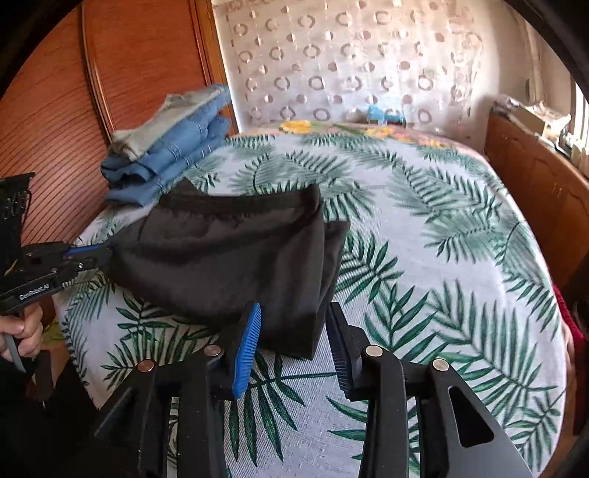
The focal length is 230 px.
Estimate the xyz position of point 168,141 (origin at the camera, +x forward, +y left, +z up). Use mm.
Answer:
(312, 203, 185)

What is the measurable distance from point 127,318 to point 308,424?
6.92 inches

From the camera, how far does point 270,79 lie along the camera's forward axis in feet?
5.558

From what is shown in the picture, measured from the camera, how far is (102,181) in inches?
24.22

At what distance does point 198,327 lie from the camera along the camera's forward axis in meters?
0.159

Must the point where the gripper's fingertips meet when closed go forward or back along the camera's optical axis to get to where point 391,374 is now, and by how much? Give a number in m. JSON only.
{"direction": "back", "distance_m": 0.066}

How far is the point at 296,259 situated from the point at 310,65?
2.081 metres

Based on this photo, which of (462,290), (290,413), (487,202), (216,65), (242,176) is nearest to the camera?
(290,413)

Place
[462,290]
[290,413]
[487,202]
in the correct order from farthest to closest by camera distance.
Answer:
[487,202], [462,290], [290,413]

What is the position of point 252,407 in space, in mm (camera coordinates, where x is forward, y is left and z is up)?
(114, 23, -90)

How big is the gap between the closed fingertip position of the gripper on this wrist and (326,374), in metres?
0.040

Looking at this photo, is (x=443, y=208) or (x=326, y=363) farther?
(x=443, y=208)

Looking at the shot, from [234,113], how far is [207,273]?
241.2 centimetres

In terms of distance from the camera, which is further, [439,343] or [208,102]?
[208,102]

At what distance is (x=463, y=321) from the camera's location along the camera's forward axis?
5.01 inches

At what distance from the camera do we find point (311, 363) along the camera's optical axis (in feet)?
0.428

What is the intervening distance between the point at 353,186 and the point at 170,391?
25.5cm

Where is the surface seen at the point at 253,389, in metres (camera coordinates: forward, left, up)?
(0.123, 0.024, -0.082)

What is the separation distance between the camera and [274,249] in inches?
7.33

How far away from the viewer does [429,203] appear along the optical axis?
22.0 centimetres

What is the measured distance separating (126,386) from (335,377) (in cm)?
10.9

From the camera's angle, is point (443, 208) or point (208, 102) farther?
point (208, 102)

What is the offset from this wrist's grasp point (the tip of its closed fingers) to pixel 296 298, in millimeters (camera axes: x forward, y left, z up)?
(19, -1, 8)

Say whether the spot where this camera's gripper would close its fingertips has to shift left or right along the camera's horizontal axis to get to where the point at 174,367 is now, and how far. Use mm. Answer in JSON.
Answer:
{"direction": "left", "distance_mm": 44}

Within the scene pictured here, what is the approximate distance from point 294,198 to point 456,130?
2059mm

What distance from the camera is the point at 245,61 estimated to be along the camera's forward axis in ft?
5.228

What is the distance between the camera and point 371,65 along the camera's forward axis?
4.391ft
